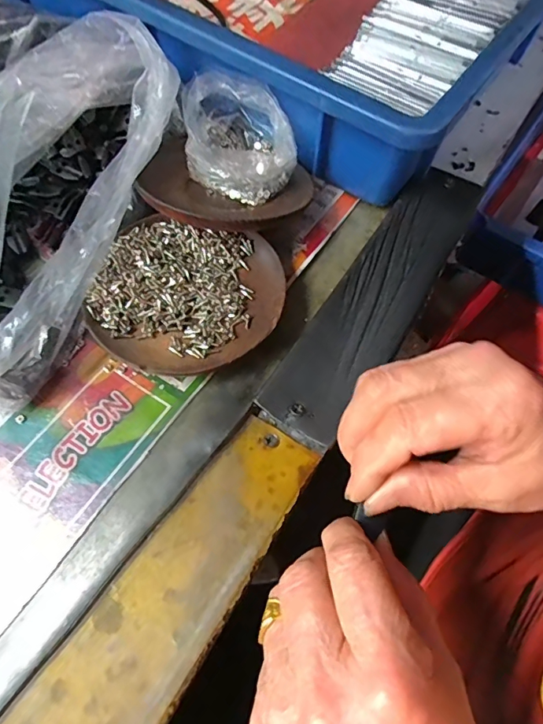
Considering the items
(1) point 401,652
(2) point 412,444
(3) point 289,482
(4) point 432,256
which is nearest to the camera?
(1) point 401,652

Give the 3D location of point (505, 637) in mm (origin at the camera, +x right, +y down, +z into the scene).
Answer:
(116, 137, 229)

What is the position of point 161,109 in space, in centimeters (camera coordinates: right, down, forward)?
(-7.0, -16.2, 29.5)

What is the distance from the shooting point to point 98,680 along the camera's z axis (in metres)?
0.20

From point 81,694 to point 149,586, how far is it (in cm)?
4.8

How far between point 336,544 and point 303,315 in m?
0.15

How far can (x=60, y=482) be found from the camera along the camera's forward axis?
9.14 inches

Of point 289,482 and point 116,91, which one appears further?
point 116,91

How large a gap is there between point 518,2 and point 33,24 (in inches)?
14.76

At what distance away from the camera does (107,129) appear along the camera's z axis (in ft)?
1.02

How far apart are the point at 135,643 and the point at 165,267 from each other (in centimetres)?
19.4

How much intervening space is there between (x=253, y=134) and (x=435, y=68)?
0.480 ft

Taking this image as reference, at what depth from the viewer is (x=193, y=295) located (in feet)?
0.90

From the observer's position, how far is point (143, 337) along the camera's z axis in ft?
0.85

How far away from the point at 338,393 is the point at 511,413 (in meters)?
0.10

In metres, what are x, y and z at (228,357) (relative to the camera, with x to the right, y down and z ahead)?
(-0.023, -0.002, 0.249)

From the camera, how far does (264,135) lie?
32.8 cm

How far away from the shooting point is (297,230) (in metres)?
0.31

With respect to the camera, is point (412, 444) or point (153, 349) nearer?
point (412, 444)

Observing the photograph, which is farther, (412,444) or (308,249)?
(308,249)

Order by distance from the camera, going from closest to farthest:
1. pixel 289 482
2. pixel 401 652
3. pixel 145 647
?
pixel 401 652 → pixel 145 647 → pixel 289 482

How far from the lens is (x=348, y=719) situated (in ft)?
0.43

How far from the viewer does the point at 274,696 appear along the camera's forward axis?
0.500ft
